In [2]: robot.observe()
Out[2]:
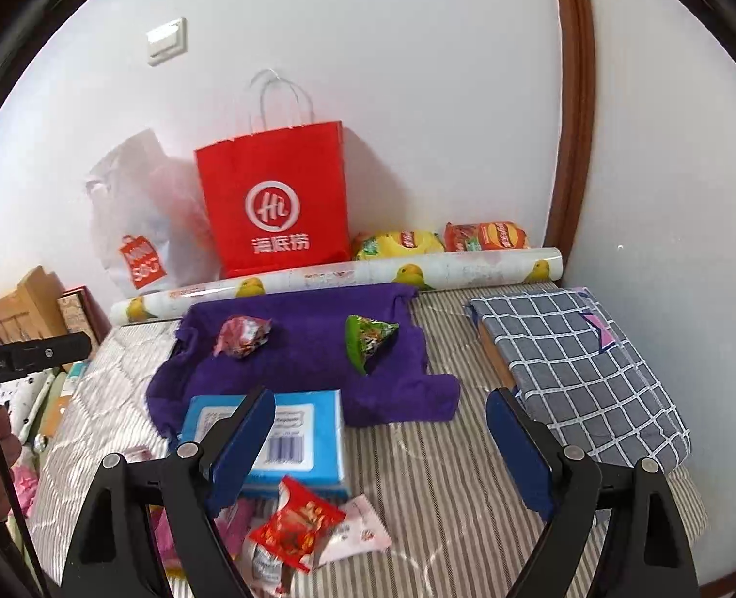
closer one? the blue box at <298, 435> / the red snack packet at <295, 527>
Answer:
the red snack packet
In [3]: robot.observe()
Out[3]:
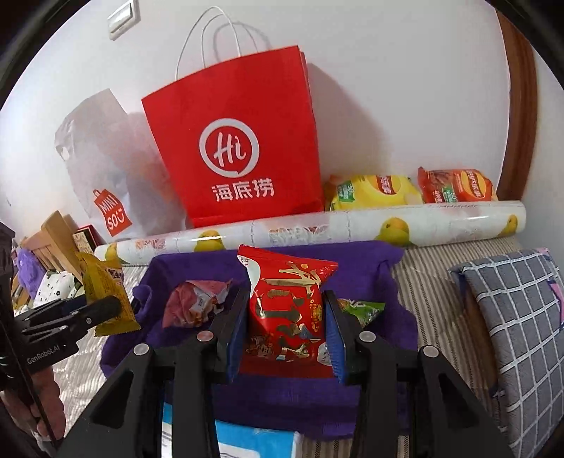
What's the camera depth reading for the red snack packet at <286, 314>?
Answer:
10 cm
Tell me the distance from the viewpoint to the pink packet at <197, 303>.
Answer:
22 cm
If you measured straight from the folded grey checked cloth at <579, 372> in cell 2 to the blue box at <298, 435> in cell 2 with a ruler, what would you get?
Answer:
32 cm
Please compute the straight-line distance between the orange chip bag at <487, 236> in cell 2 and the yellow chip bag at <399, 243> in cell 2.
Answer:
18 cm
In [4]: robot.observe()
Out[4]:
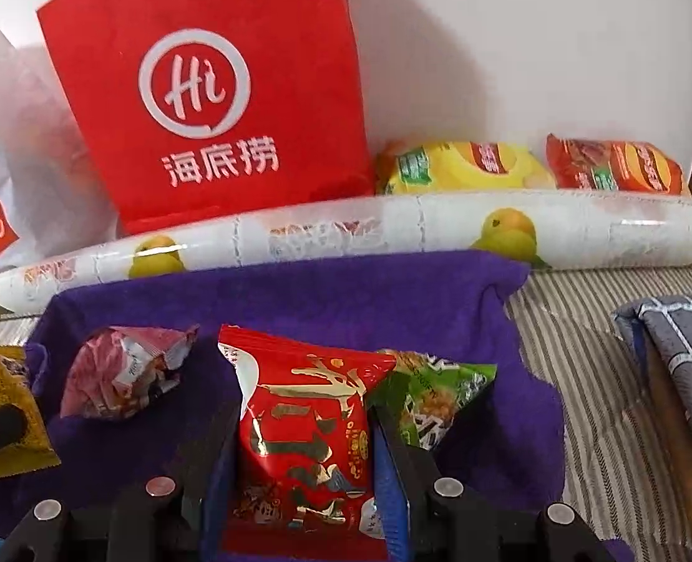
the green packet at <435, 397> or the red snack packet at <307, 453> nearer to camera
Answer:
the red snack packet
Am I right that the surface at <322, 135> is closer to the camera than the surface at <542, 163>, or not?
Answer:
yes
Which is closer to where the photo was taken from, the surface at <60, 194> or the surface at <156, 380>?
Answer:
the surface at <156, 380>
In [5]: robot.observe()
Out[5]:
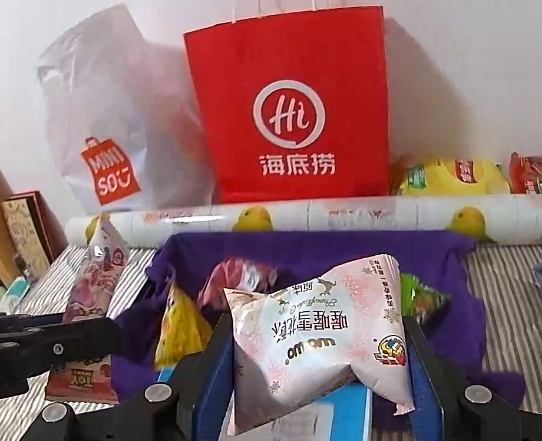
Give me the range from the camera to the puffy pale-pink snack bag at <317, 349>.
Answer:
10 cm
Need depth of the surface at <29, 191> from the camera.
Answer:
77 cm
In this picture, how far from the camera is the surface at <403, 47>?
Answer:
43 cm
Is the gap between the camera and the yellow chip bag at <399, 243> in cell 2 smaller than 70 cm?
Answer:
yes
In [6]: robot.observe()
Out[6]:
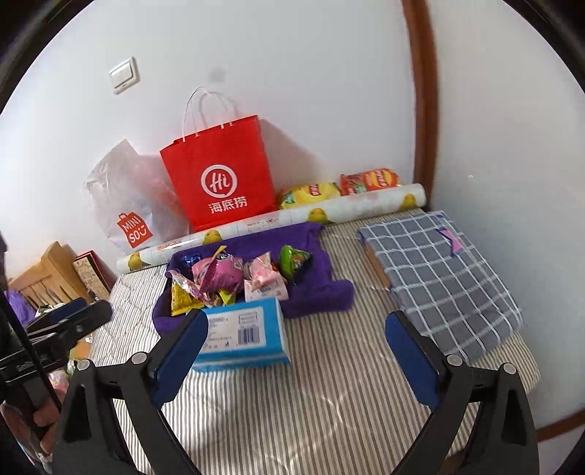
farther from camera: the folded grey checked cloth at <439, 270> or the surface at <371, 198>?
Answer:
the surface at <371, 198>
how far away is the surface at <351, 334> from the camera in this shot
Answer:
32 cm
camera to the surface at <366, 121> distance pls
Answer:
53 cm
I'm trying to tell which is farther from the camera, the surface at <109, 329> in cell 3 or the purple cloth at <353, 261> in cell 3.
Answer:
the purple cloth at <353, 261> in cell 3
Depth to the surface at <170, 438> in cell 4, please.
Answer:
19 cm
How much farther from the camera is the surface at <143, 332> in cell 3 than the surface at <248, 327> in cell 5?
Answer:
12 cm
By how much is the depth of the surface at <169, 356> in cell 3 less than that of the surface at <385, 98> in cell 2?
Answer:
37 cm
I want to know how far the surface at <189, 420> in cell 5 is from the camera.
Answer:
7 cm
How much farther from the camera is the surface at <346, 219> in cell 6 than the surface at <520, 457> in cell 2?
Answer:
45 cm
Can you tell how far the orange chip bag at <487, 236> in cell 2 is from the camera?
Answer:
54 cm
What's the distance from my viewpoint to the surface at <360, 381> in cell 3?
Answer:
6 cm
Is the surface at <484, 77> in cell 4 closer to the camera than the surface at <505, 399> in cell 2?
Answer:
no
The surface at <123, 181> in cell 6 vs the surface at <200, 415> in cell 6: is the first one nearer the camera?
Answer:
no
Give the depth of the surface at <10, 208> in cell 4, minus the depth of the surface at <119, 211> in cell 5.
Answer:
-26 cm
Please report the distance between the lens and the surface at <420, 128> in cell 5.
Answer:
48 cm
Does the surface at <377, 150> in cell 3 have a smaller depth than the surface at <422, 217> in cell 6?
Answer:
yes
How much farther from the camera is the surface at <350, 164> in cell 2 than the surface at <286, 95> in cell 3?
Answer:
30 cm
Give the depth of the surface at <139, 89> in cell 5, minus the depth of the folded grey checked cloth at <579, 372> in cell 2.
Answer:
13 cm
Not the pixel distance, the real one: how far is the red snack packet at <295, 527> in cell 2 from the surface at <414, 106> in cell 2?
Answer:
60 cm
